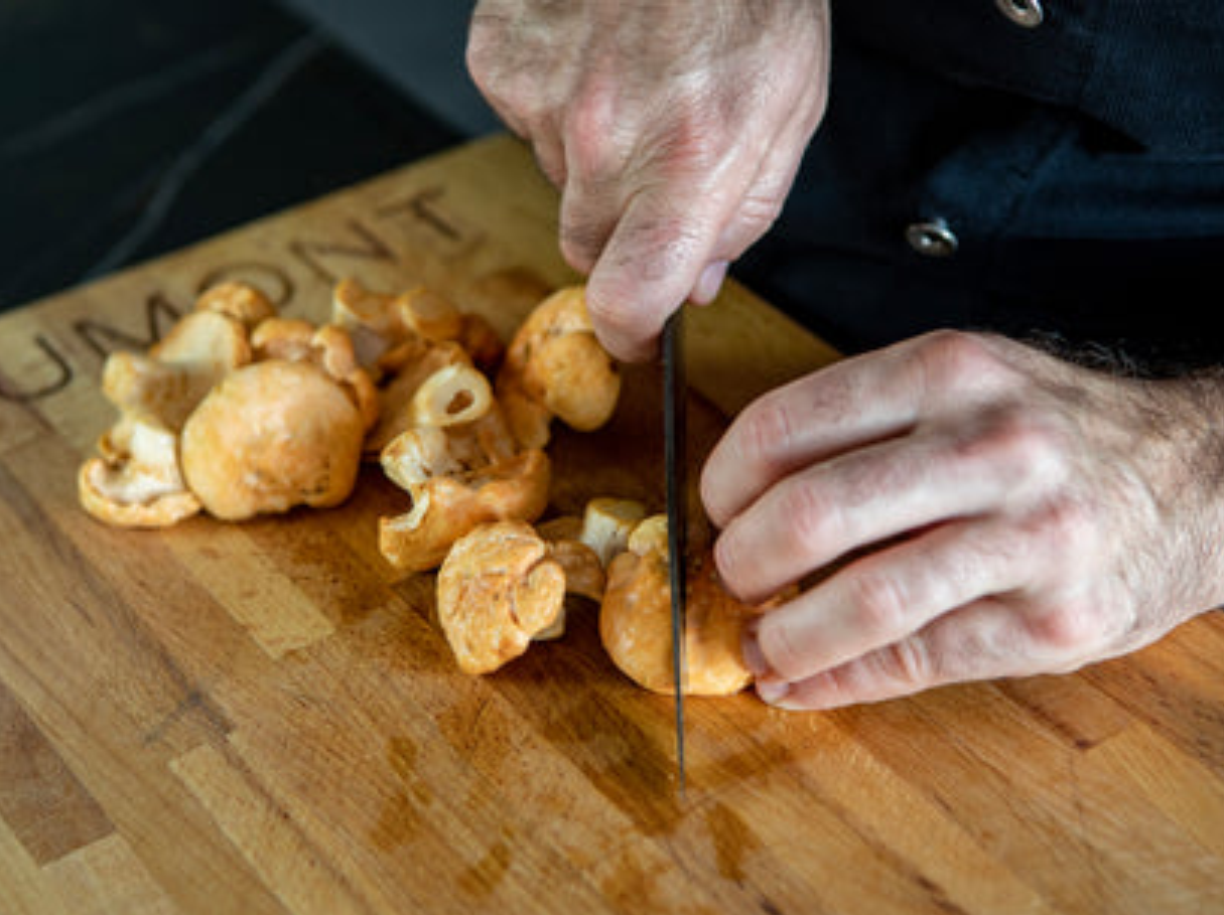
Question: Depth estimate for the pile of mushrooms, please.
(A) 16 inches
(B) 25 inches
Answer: B

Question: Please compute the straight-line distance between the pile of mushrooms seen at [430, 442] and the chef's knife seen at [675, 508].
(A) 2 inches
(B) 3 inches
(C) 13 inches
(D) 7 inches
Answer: B

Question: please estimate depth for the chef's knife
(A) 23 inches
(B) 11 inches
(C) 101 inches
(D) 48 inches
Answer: A

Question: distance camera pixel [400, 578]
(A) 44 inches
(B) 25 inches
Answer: B

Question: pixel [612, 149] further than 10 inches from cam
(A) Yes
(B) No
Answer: A

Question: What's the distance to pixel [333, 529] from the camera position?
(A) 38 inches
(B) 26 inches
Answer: B

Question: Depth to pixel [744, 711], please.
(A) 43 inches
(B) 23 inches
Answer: B

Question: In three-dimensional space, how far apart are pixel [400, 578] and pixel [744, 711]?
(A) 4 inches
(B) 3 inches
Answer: A

